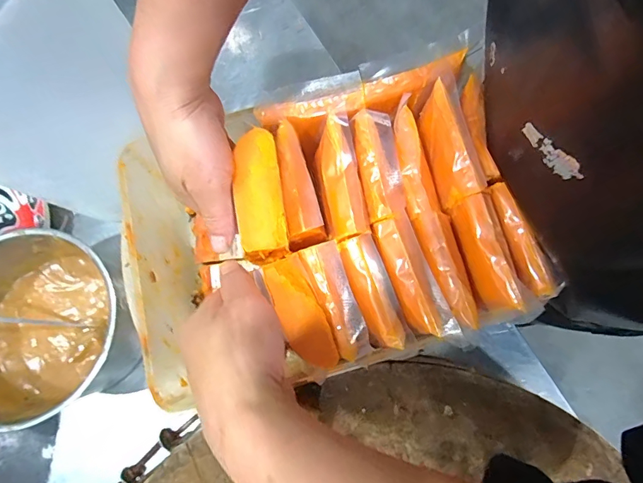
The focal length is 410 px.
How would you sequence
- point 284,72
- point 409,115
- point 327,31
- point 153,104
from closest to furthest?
point 153,104
point 409,115
point 284,72
point 327,31

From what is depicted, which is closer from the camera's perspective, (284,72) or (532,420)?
(532,420)

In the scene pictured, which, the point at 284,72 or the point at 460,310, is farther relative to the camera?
the point at 284,72

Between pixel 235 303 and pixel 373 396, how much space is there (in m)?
0.133

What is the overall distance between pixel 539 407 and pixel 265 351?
213mm

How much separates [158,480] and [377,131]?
29.1cm

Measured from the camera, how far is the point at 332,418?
305 millimetres

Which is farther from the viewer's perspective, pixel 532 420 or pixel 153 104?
pixel 532 420

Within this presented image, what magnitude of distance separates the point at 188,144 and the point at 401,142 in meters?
0.149

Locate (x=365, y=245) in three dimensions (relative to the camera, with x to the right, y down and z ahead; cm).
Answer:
(3.2, 0.2, 29.3)

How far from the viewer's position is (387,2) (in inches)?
54.29

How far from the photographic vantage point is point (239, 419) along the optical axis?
0.640 feet

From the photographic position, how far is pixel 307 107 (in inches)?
12.89

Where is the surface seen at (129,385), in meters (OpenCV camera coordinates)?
(-0.180, 0.136, 0.425)

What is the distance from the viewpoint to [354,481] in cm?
17.3

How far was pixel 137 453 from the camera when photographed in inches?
16.54

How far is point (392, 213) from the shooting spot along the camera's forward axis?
0.292m

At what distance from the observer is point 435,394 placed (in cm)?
30.3

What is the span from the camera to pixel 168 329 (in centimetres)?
35.4

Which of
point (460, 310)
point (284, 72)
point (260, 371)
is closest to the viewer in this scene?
point (260, 371)

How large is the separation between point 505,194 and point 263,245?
17.8cm

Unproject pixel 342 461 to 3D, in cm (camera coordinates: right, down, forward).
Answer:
(1.0, 9.2, 18.0)

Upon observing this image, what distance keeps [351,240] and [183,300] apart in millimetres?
190
